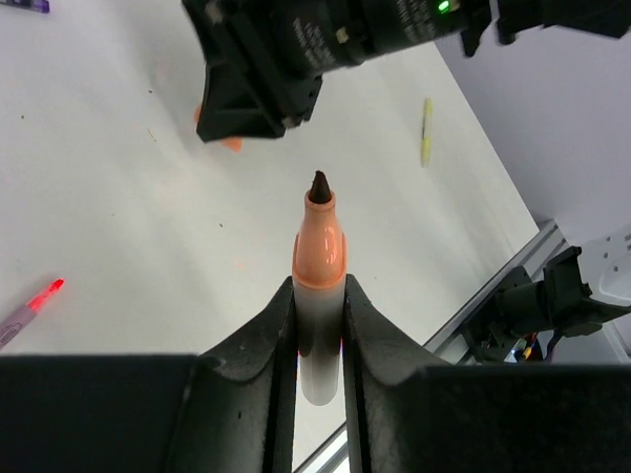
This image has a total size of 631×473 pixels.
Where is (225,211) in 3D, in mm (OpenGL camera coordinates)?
(-81, 23, -372)

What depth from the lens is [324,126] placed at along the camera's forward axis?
0.487 m

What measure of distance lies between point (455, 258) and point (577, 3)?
0.405m

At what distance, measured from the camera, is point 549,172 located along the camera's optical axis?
734mm

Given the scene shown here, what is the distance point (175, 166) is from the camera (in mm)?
360

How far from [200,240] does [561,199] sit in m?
0.674

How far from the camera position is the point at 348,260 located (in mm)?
436

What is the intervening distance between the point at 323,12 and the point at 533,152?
66.0cm

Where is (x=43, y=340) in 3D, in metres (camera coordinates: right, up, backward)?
(-0.174, -0.067, -0.265)

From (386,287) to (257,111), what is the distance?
254 mm

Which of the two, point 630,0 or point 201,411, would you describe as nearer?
point 201,411

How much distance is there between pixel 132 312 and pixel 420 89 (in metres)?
0.541

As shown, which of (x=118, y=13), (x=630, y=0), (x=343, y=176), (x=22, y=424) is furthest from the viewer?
(x=343, y=176)

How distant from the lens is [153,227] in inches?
13.02

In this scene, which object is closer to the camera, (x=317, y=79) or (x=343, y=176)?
(x=317, y=79)

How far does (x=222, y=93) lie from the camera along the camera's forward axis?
27.5cm

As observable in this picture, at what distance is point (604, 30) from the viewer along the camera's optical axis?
18.5cm

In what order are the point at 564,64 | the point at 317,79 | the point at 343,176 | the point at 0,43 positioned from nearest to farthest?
the point at 317,79
the point at 0,43
the point at 343,176
the point at 564,64

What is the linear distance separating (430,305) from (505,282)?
162 mm

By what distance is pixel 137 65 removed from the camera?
1.221ft

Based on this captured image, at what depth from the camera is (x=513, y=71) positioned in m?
0.718

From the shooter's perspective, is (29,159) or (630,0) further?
(29,159)

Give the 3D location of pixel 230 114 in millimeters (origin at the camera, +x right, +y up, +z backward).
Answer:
(-60, 86, -291)
